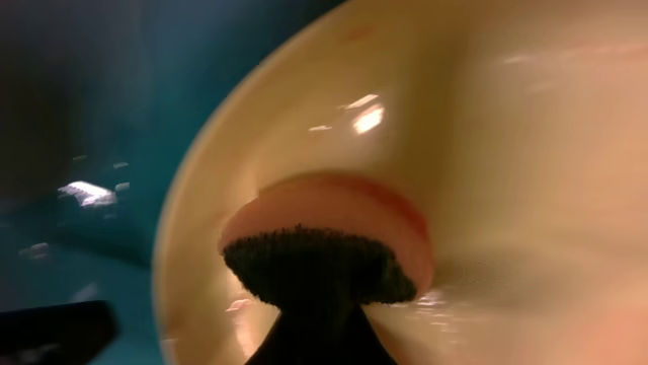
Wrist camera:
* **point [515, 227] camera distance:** 83 mm
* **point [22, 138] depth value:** 118 mm
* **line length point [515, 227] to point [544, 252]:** 11 mm
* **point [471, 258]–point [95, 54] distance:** 125 mm
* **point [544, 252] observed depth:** 85 mm
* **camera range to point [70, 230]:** 129 mm
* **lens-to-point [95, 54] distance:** 98 mm
